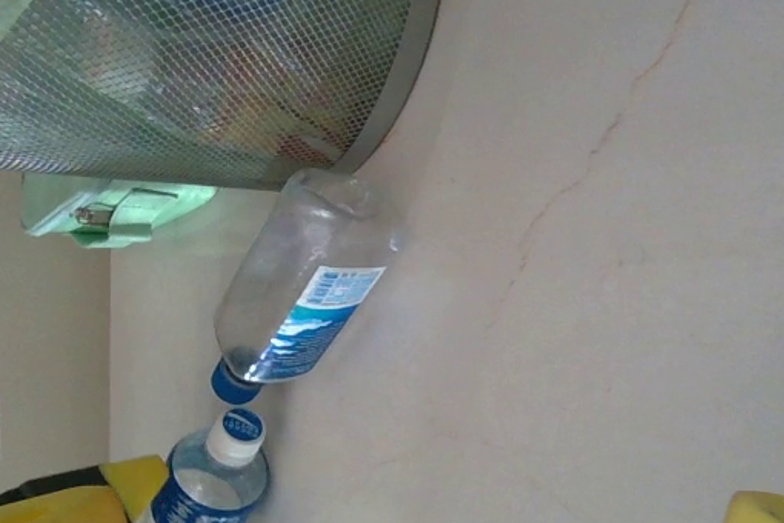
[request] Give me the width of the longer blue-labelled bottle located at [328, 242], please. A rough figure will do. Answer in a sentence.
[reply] I'd put it at 6 cm.
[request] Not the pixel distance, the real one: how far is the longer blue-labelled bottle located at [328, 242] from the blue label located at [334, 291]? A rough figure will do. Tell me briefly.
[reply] Approximately 3 cm.
